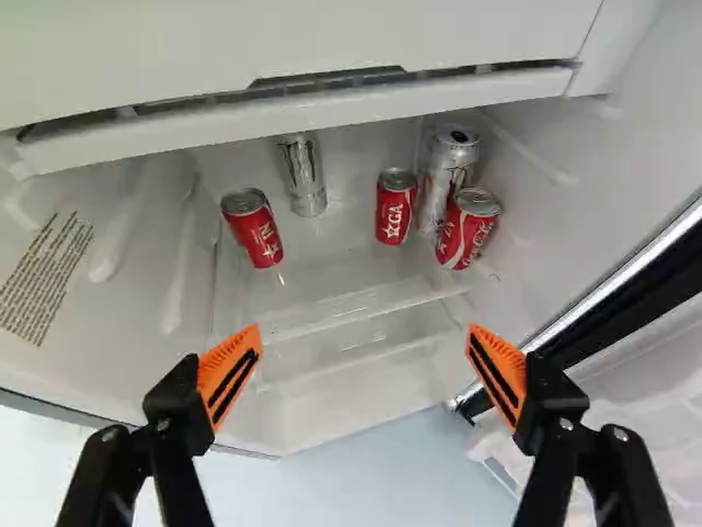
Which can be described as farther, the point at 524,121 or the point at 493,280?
the point at 493,280

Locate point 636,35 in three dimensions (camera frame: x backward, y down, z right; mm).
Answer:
(-160, -158, 182)

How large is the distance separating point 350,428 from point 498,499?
1.080 feet

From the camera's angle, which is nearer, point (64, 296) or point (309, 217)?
point (64, 296)

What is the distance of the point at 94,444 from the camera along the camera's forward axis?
95 millimetres

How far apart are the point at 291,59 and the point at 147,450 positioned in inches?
7.06

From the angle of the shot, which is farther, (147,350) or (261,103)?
(147,350)

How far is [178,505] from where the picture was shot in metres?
0.079

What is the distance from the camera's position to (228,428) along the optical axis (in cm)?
34.7

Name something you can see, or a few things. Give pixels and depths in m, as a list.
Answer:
- red-and-white can [468,230]: 0.322 m
- plain silver can [304,177]: 0.394 m
- tall silver-and-red can [449,175]: 0.327 m
- white horizontal panel [330,115]: 0.157 m

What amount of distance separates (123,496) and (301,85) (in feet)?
0.673

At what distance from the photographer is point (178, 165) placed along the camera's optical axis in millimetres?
336

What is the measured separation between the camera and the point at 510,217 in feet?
1.059

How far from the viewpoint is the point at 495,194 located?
33.5 cm

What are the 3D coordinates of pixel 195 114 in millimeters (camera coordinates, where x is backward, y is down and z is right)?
(-138, -85, -89)

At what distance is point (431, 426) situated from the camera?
0.605 m

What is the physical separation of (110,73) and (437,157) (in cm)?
29.7

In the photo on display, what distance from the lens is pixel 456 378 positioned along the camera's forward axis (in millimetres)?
588
